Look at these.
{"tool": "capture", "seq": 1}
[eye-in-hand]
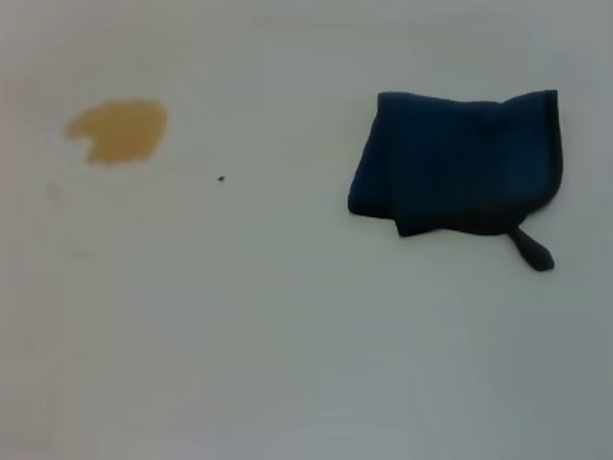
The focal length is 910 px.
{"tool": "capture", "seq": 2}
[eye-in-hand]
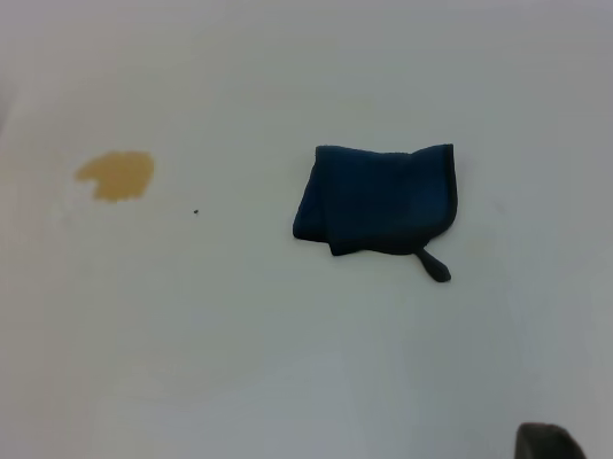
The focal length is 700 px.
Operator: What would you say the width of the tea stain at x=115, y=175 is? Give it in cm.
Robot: 7.1
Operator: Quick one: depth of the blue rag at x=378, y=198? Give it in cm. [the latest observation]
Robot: 58.0
